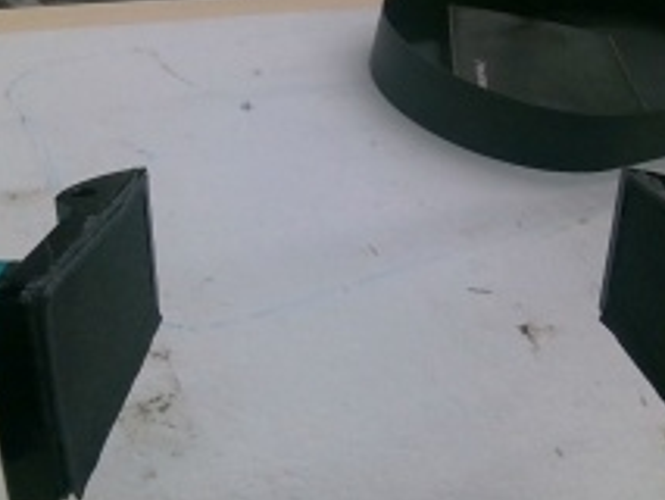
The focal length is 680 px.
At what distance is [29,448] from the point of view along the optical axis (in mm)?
74

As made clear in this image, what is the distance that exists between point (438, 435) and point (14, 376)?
137mm

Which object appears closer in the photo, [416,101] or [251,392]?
[251,392]

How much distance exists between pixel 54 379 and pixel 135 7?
1.097 ft

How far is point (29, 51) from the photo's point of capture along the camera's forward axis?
30.6cm

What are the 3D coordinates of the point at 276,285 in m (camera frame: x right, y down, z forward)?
(-0.018, 0.011, 0.219)

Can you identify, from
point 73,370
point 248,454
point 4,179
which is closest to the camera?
point 73,370

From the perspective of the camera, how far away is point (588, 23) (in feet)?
1.474

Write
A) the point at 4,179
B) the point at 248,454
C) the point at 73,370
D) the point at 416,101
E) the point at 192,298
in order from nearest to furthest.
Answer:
the point at 73,370 → the point at 248,454 → the point at 192,298 → the point at 4,179 → the point at 416,101

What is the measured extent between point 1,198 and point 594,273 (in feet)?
0.694

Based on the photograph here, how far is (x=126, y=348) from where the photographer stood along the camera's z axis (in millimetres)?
93

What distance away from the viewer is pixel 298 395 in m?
0.189

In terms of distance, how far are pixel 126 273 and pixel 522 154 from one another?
0.237 m

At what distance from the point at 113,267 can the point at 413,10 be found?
325 millimetres

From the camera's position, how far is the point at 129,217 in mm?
93

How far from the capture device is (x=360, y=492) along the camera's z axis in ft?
0.561

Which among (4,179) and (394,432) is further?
(4,179)

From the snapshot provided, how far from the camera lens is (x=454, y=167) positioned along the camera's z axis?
290 millimetres

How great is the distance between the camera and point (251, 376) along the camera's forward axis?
191mm

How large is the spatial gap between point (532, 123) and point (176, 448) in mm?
197

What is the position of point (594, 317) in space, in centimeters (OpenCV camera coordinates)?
(8.9, 2.2, 23.3)

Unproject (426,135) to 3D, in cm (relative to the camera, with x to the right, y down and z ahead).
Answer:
(4.2, -5.2, 30.6)

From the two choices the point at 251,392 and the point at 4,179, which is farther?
the point at 4,179
